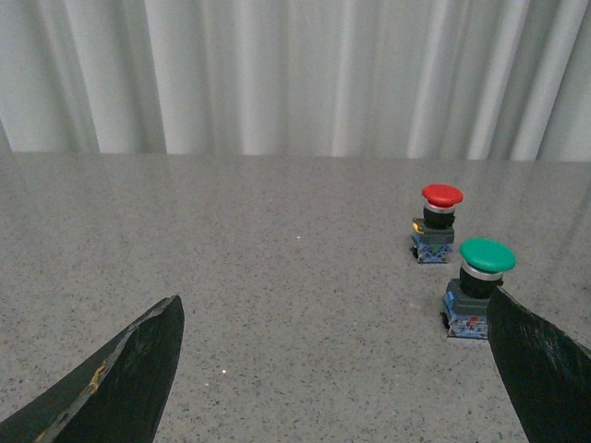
please estimate depth for the spot at pixel (528, 175)
[centimeters] A rough figure will do. Just the number. 61
Which is further into the scene, the spot at pixel (28, 408) or the spot at pixel (24, 58)? spot at pixel (24, 58)
How far is the spot at pixel (132, 407) from me, looking through this camera in centimeters? A rough figure will do. Just the number. 7
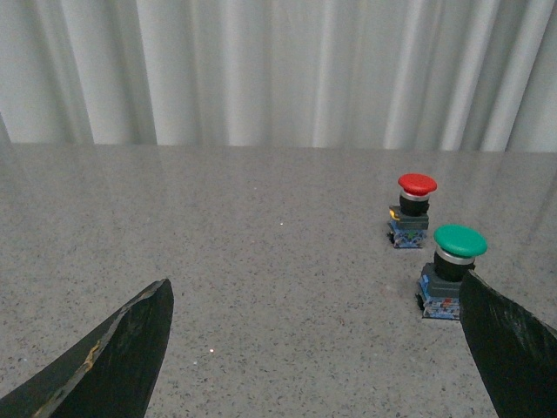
please estimate depth for the spot at pixel (145, 90)
[centimeters] A rough figure will do. Just the number. 65
Which is further into the scene, the spot at pixel (304, 149) or the spot at pixel (379, 218)? spot at pixel (304, 149)
How far is the spot at pixel (135, 17) from me, looking through this camera in centimeters? A rough figure will do. Just the number. 58
